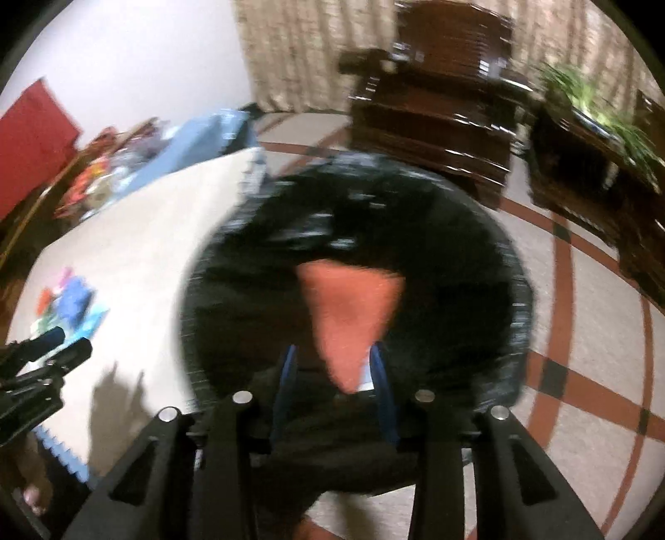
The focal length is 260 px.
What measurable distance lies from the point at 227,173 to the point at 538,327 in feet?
3.19

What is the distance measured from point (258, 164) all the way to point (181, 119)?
6.227 feet

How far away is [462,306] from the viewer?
0.767 feet

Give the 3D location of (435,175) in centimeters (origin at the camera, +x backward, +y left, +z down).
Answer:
(-26.1, -11.9, -12.5)

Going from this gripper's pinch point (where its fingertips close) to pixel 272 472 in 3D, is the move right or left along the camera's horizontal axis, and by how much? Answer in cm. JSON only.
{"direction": "left", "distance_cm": 4.1}

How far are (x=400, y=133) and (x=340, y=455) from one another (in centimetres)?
117.3

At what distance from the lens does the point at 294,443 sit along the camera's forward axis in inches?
5.87

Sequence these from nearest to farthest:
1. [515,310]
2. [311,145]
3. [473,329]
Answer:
[515,310] < [473,329] < [311,145]

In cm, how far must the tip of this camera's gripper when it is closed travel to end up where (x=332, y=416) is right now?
7.7

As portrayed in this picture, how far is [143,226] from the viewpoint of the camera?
0.38 meters

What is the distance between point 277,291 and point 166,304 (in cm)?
14.5

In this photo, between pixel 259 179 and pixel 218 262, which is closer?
pixel 218 262

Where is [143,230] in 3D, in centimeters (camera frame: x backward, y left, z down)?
(-37.2, 35.3, -9.9)

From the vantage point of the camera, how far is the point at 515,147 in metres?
1.18

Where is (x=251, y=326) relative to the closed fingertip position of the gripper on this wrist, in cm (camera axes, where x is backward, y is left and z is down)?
(-14.2, 9.2, 1.1)

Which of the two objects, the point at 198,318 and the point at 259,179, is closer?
the point at 198,318

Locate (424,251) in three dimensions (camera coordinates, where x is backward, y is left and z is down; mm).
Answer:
(-289, -109, -38)

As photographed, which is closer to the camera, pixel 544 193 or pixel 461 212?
pixel 461 212

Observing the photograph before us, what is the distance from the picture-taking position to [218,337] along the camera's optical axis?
0.23 meters

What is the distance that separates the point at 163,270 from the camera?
0.979ft

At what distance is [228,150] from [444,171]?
0.91m

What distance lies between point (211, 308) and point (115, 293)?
0.22m

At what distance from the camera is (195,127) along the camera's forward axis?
732mm

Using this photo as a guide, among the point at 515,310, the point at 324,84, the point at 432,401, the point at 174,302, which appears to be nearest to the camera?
the point at 432,401

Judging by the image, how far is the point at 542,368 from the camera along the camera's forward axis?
0.56 meters

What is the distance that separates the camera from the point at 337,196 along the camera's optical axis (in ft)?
1.01

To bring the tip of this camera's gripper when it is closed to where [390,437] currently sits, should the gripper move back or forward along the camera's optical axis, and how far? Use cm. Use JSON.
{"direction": "back", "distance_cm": 6.0}
